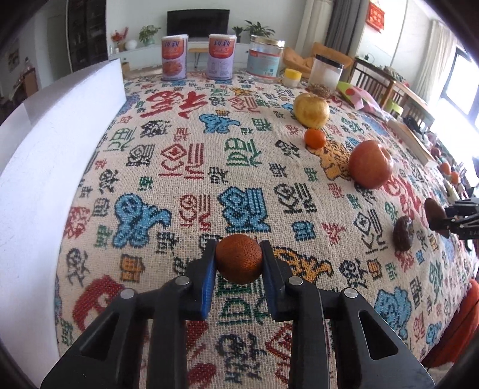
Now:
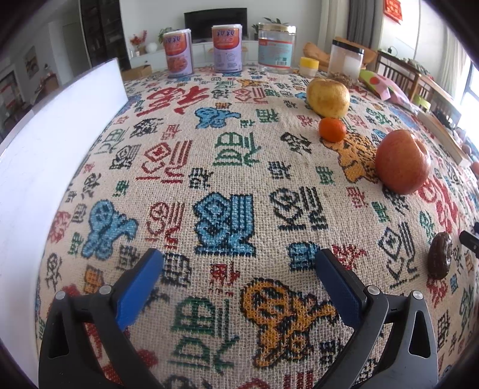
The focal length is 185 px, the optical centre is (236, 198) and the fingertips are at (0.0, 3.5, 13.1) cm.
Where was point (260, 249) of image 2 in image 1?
[273, 227]
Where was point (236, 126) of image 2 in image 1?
[238, 133]
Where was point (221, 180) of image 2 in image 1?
[236, 177]
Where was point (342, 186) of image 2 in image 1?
[324, 182]
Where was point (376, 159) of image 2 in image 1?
[350, 162]
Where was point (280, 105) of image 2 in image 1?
[271, 115]
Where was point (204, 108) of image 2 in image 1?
[207, 114]
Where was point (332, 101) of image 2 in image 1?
[315, 115]
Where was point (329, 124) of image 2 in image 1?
[313, 134]
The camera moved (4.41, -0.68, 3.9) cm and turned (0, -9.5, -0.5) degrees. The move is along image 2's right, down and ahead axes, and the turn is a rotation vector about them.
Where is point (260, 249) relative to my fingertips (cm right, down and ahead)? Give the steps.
Same point in image 1: (273, 227)
Lens distortion: small
Without the rotation = (273, 227) rotated by (0, 9.5, 0.5) degrees = (306, 229)
Parallax in x = 306 − 260 = 46 px
Pixels from centre = 306 − 236 = 70 px
Depth = (focal length × move right − pixels from centre × move ahead) ÷ parallax = (185 × 4.41 − 70 × 3.9) ÷ 46 = (815.85 − 273) ÷ 46 = 542.85 ÷ 46 = 11.8 cm
Right of the camera ≈ 1.6 cm
Down from the camera ≈ 3.4 cm
From the fingertips = (right, down, depth) − fingertips = (1.6, 3.4, 11.8) − (0.0, 3.5, 13.1) = (1.6, -0.1, -1.3) cm
Between the fingers? yes
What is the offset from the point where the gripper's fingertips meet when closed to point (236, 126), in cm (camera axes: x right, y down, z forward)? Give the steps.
Same point in image 1: (238, 133)
Lens distortion: small
Without the rotation = (238, 133) rotated by (0, 9.5, 0.5) degrees = (270, 132)
Parallax in x = 270 − 236 = 34 px
Pixels from centre = 270 − 236 = 34 px
Depth = (focal length × move right − pixels from centre × move ahead) ÷ parallax = (185 × 4.41 − 34 × 3.9) ÷ 34 = (815.85 − 132.6) ÷ 34 = 683.25 ÷ 34 = 20.1 cm
Right of the camera ≈ -0.1 cm
Down from the camera ≈ -8.2 cm
From the fingertips = (right, down, depth) − fingertips = (-0.1, -8.2, 20.1) − (0.0, 3.5, 13.1) = (-0.1, -11.7, 7.0) cm
Between the fingers? no
